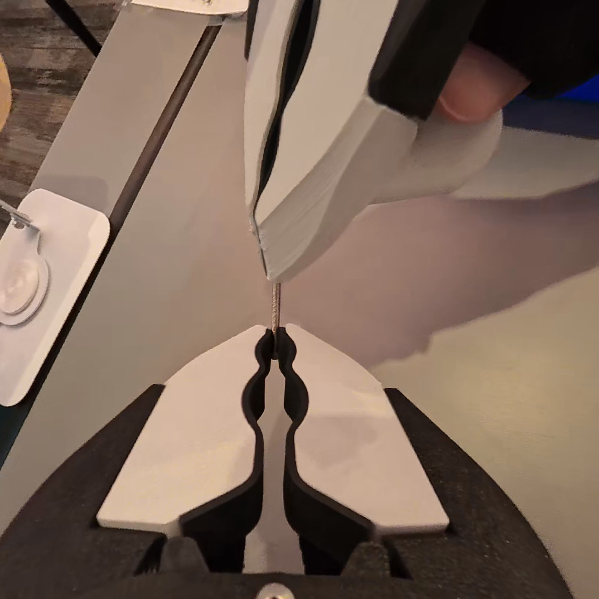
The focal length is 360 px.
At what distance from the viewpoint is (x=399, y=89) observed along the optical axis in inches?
2.74

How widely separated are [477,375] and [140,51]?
50.1 centimetres

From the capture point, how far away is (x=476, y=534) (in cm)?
5.9

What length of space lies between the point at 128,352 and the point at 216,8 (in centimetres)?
37.6

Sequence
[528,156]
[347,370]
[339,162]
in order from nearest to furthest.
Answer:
[339,162]
[347,370]
[528,156]

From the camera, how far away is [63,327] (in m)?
0.361

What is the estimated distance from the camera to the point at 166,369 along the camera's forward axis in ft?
0.992

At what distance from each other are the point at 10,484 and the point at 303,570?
0.978 feet

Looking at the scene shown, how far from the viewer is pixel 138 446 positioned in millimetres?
72

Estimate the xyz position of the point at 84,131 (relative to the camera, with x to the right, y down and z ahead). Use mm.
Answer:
(-255, -192, 450)

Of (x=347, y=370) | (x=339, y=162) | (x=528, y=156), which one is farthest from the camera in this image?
(x=528, y=156)

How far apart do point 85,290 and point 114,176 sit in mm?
129

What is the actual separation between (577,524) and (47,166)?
0.597 metres

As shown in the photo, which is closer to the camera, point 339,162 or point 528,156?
point 339,162

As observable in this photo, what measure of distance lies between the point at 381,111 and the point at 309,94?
0.020 meters

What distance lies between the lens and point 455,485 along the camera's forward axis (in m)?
0.069

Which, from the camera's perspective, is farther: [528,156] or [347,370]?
[528,156]

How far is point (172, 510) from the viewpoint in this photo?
0.059 metres

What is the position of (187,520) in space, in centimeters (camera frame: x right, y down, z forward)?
(-2.0, 3.9, 5.8)

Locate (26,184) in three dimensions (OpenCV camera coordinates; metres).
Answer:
(-1.307, -0.528, 1.763)

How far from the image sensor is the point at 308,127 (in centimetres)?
8.3

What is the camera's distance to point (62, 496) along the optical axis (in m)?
0.060
